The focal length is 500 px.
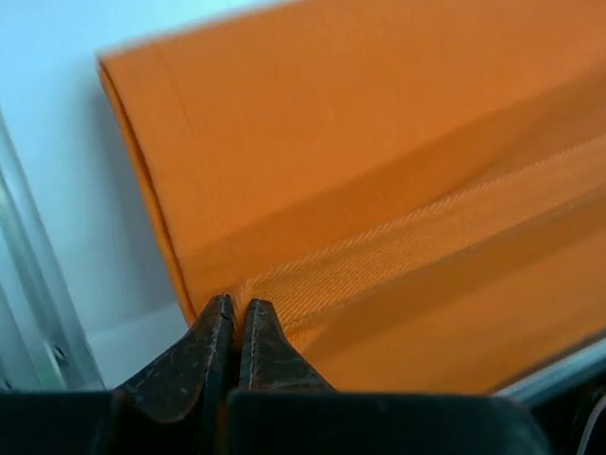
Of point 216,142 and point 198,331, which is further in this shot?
point 216,142

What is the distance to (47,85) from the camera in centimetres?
21.1

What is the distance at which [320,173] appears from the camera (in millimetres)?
204

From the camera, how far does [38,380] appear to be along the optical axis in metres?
0.22

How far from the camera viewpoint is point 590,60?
0.25 metres

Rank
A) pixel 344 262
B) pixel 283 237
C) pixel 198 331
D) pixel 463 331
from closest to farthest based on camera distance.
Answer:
1. pixel 198 331
2. pixel 344 262
3. pixel 283 237
4. pixel 463 331

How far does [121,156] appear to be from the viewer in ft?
0.72

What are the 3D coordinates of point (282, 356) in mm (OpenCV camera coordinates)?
(-4, 25, 97)

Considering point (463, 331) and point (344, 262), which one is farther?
point (463, 331)

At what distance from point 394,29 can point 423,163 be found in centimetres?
5.6

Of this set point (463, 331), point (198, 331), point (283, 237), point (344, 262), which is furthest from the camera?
point (463, 331)

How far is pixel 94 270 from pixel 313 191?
104mm

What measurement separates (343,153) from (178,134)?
0.222ft

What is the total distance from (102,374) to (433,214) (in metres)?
0.16

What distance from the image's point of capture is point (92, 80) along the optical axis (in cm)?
21.6

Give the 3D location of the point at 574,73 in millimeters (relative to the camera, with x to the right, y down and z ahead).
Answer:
(129, -73, 251)

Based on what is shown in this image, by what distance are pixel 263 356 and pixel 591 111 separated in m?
0.23

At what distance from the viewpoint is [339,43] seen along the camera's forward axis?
0.657ft

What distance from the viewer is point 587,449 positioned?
28.7cm

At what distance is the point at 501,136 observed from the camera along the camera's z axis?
9.39 inches

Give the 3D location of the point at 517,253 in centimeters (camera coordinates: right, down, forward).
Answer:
(10.3, 1.3, 24.8)

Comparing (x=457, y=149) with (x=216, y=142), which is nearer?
(x=216, y=142)

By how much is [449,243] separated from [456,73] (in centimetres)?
8.5
